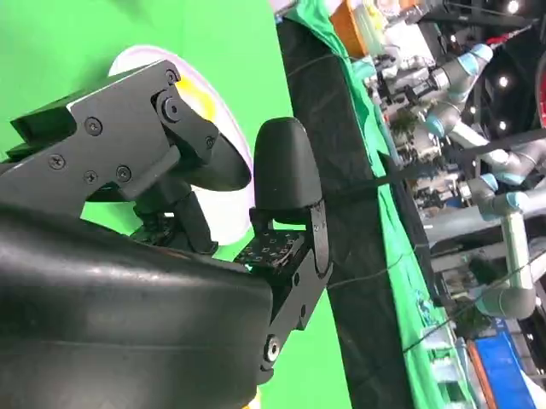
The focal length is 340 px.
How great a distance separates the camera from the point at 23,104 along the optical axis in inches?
7.19

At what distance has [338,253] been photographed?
2.971 ft

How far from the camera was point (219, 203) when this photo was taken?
316 mm

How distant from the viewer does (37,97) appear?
0.629 feet

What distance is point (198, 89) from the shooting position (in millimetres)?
343
